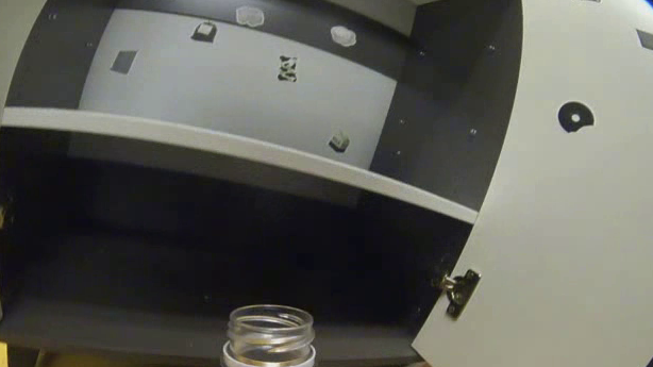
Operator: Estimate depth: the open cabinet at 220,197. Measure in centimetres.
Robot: 46.6 centimetres
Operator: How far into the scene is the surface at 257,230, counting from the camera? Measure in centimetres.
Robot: 49.3 centimetres
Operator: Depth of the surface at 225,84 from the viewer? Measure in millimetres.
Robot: 476 millimetres
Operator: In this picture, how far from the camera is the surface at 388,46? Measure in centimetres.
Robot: 56.8 centimetres
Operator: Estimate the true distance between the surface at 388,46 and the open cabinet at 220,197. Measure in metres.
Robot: 0.420 metres
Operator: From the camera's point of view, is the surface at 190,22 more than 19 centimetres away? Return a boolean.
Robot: True
